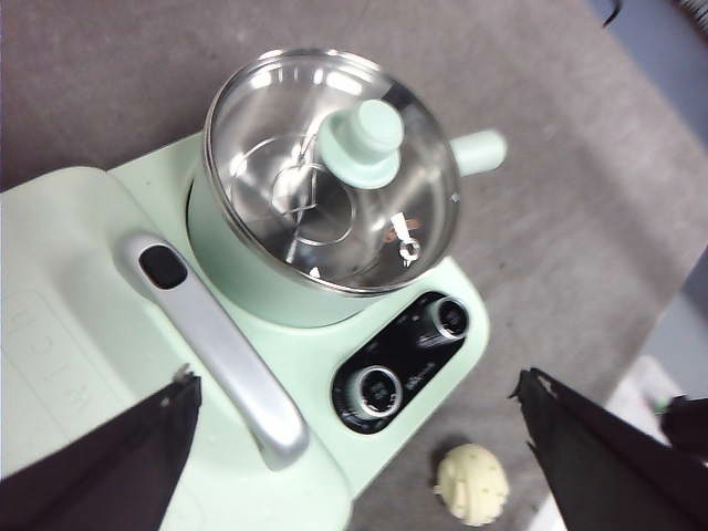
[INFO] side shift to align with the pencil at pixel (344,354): Pencil not found.
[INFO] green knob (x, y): (367,137)
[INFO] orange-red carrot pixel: Not visible.
